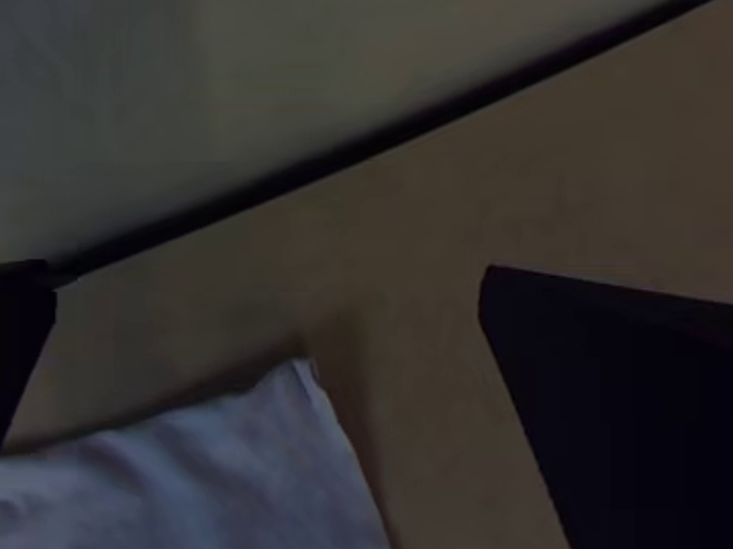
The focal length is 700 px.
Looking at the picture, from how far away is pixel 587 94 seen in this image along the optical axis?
26.1 cm

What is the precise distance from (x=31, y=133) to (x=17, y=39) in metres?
0.046

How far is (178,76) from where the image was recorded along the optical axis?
202 millimetres

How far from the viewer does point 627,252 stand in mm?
246

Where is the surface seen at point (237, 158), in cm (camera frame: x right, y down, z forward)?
(-4.9, -4.4, 26.2)

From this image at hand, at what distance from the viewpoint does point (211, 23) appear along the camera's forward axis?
185 mm

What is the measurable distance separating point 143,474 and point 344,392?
8.0cm

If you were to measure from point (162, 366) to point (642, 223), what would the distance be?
0.185 meters

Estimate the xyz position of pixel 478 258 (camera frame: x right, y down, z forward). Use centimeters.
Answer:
(4.0, -0.5, 25.2)

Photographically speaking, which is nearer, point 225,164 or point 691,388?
point 691,388

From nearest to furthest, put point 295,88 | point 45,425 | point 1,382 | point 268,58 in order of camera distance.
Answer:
point 1,382
point 268,58
point 295,88
point 45,425

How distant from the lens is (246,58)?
20.6 centimetres

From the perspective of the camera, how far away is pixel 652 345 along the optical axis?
0.237ft

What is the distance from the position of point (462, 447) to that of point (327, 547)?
5.8cm

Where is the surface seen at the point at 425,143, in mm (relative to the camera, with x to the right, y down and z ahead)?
(23, -49, 264)

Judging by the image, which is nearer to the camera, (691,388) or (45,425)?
(691,388)

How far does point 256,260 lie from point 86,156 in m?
0.074

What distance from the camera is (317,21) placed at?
0.664ft

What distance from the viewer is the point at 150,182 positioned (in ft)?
0.836

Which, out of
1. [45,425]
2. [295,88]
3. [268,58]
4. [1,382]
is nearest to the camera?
[1,382]

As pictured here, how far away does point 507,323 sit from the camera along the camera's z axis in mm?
108

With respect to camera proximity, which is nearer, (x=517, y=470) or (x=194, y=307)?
(x=517, y=470)

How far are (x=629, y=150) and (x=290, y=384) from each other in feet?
0.498
